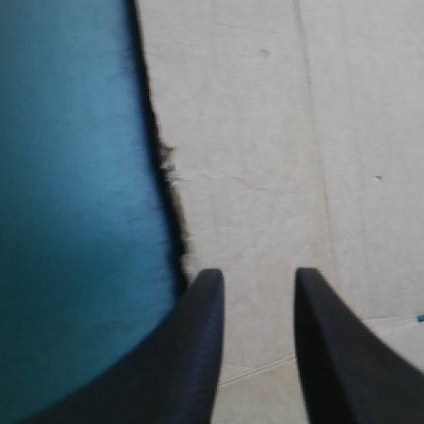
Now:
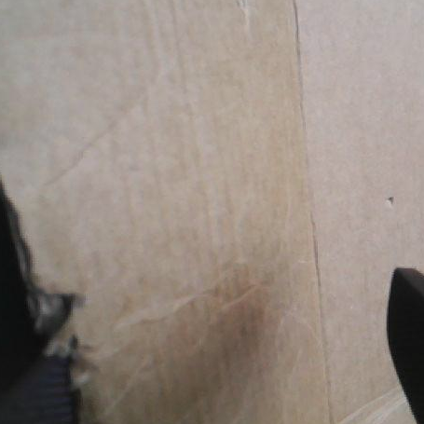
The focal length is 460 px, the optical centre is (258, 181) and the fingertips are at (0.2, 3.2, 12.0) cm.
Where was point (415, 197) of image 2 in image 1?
[397, 180]
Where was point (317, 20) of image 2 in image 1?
[321, 67]
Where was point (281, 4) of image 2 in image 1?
[295, 58]
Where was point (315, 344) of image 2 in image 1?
[327, 255]
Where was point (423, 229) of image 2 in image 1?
[407, 203]
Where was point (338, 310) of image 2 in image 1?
[343, 240]
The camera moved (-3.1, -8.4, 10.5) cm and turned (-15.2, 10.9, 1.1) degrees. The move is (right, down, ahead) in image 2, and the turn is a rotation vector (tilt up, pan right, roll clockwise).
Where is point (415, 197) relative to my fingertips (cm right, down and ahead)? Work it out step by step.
Same point in image 1: (397, 180)
Lens distortion: small
Corrected for the turn = (397, 180) rotated by (15.2, -10.9, -1.1) degrees = (307, 55)
Parallax in y = 55 − 197 = -142 px
Pixels from centre = 55 − 181 = -126 px
Depth = (focal length × move down − pixels from centre × move ahead) ÷ parallax = (460 × (-8.4) − (-126) × 10.5) ÷ (-142) = (-3864 − (-1323)) ÷ (-142) = -2541 ÷ (-142) = 17.9 cm
Right of the camera = (x − centre x) × depth ÷ focal length = (415 − 258) × 17.9 ÷ 460 = 6.1 cm
Down from the camera = (y − centre y) × depth ÷ focal length = (197 − 181) × 17.9 ÷ 460 = 0.6 cm
From the fingertips = (right, down, depth) − fingertips = (6.1, 0.6, 17.9) − (0.2, 3.2, 12.0) = (5.9, -2.6, 5.9) cm
Would closing now pinch that exact spot? no
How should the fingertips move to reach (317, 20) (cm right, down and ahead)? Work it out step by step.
Same point in image 1: (321, 67)
Lens distortion: small
Corrected for the turn = (321, 67) rotated by (15.2, -10.9, -1.1) degrees = (231, -74)
Parallax in y = -74 − 20 = -94 px
Pixels from centre = -74 − 181 = -255 px
Depth = (focal length × move down − pixels from centre × move ahead) ÷ parallax = (460 × (-8.4) − (-255) × 10.5) ÷ (-94) = (-3864 − (-2677.5)) ÷ (-94) = -1186.5 ÷ (-94) = 12.6 cm
Right of the camera = (x − centre x) × depth ÷ focal length = (317 − 258) × 12.6 ÷ 460 = 1.6 cm
Down from the camera = (y − centre y) × depth ÷ focal length = (20 − 181) × 12.6 ÷ 460 = -4.4 cm
From the fingertips = (right, down, depth) − fingertips = (1.6, -4.4, 12.6) − (0.2, 3.2, 12.0) = (1.4, -7.6, 0.6) cm
Would closing now pinch that exact spot? no
